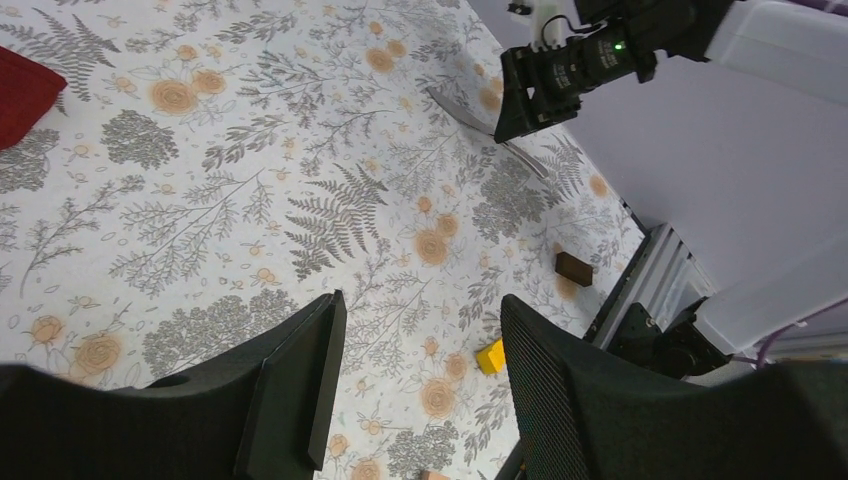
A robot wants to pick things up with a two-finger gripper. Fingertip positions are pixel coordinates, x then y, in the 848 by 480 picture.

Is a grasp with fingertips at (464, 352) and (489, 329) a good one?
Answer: No

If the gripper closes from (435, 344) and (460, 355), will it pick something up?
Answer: No

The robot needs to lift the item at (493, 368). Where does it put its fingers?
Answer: [[469, 346], [502, 371]]

